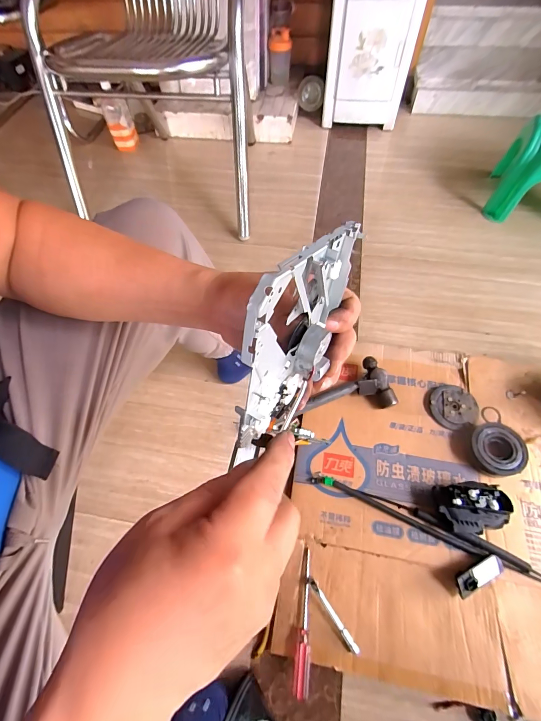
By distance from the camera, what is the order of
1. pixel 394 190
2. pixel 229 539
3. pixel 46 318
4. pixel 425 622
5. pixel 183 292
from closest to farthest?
1. pixel 229 539
2. pixel 183 292
3. pixel 46 318
4. pixel 425 622
5. pixel 394 190

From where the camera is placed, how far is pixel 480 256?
1016mm

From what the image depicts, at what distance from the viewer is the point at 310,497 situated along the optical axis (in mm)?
652

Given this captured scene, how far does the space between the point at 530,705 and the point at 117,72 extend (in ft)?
4.547

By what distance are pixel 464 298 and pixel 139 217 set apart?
2.873ft

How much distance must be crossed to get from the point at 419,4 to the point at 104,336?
1536 mm

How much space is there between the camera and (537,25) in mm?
1460

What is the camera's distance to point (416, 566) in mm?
595

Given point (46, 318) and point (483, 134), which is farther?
point (483, 134)

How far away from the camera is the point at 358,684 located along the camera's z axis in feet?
1.741

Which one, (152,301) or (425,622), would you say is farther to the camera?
(425,622)

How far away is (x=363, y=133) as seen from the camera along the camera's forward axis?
53.54 inches

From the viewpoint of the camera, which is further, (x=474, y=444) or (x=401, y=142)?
(x=401, y=142)

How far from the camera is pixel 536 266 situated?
3.244ft

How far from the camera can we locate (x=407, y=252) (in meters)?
1.028

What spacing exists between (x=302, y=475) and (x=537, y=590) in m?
0.436

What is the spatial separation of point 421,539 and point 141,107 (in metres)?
1.671

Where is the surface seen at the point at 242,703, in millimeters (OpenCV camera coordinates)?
(-41, 507, 493)

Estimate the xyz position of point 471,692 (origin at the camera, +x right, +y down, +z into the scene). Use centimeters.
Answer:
(29.9, 49.4, 49.8)

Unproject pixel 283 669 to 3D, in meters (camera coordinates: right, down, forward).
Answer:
(0.021, 0.499, 0.539)

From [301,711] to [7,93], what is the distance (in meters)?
2.444

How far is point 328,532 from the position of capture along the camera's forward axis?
2.049 ft

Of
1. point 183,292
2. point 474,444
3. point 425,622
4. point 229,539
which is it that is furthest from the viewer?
point 474,444
